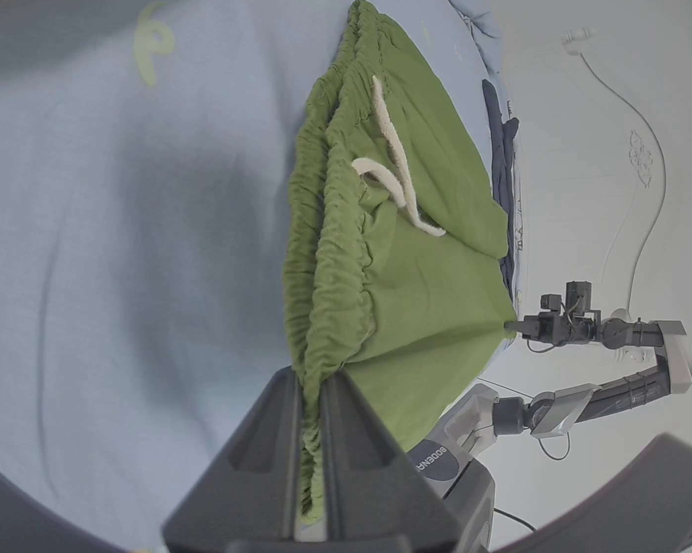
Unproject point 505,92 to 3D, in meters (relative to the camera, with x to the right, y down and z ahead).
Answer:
(0.759, -0.792, 0.890)

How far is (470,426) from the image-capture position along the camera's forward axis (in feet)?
1.475

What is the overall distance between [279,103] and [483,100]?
2.263 feet

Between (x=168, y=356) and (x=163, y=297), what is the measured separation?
0.027 m

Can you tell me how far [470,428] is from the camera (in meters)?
0.448

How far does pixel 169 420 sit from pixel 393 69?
28.8cm

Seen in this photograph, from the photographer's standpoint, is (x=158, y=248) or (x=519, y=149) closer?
(x=158, y=248)

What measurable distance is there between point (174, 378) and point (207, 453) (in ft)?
0.164

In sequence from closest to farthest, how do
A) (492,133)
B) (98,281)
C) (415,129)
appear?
(98,281) → (415,129) → (492,133)

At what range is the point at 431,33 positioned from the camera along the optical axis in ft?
0.994

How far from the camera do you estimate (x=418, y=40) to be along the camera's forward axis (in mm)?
263

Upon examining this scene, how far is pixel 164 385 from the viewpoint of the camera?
0.094 meters

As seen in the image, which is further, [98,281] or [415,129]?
[415,129]

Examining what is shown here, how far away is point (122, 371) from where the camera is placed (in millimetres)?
81

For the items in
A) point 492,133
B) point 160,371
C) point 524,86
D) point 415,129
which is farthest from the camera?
point 524,86

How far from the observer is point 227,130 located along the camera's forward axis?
104mm

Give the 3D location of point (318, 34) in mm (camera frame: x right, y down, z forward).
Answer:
(-15, -176, 137)

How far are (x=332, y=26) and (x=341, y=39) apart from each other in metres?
0.013

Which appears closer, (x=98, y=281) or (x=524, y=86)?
(x=98, y=281)

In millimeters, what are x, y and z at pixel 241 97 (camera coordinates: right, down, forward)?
(-53, -93, 106)

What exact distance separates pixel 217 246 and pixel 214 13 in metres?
0.132

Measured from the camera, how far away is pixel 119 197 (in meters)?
0.074

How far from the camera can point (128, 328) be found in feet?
0.270
